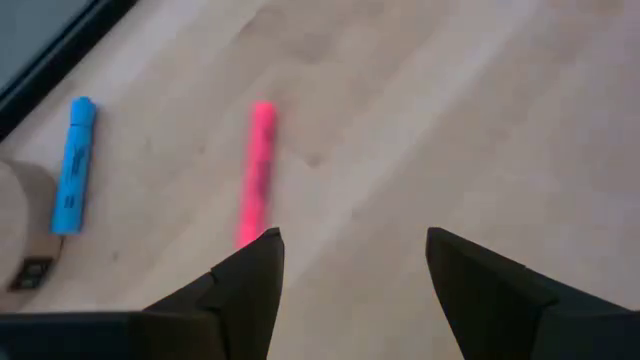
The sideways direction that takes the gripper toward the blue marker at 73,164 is left.
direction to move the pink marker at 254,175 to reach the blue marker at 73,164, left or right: left
